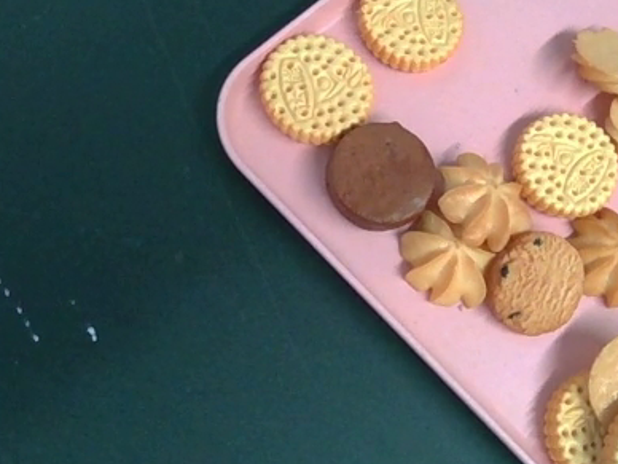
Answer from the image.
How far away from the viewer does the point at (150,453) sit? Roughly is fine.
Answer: Approx. 26 cm
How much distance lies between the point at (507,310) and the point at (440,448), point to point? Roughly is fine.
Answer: Approx. 6 cm
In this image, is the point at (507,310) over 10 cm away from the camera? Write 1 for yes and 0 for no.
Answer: 1
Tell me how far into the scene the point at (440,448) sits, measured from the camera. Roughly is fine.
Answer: Approx. 27 cm
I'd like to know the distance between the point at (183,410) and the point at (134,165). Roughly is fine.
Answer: Approx. 10 cm
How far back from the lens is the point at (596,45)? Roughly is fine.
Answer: Approx. 30 cm
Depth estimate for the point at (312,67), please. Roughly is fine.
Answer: Approx. 29 cm
